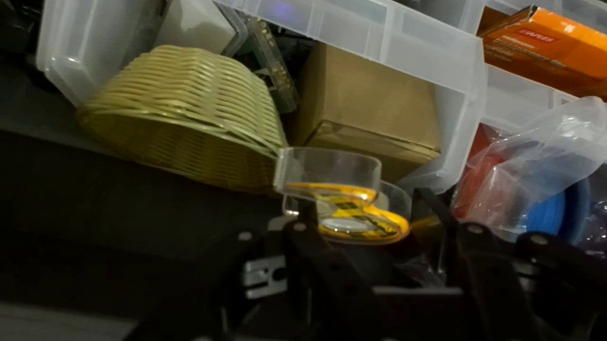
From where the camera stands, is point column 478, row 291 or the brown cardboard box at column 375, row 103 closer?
Point column 478, row 291
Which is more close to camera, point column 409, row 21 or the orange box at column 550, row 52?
Point column 409, row 21
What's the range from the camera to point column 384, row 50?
241mm
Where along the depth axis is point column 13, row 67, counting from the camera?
415mm
